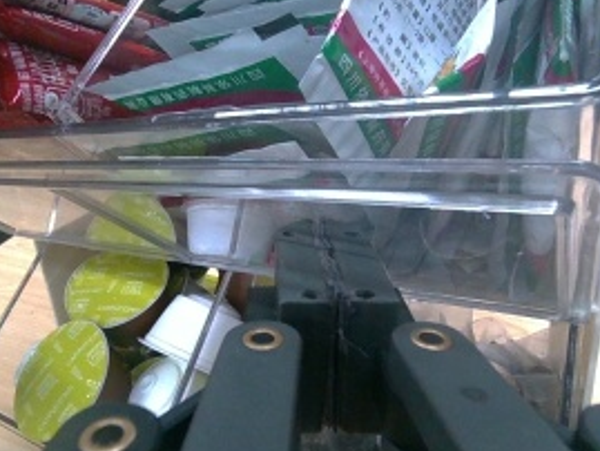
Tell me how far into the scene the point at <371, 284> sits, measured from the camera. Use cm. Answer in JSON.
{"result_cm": 8.7}
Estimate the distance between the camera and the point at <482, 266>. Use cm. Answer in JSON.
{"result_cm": 11.2}
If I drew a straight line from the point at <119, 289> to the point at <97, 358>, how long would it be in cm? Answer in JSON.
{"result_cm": 3.9}
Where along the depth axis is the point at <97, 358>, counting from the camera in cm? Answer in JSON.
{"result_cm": 20.3}
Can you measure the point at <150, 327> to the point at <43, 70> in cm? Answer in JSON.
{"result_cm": 12.7}
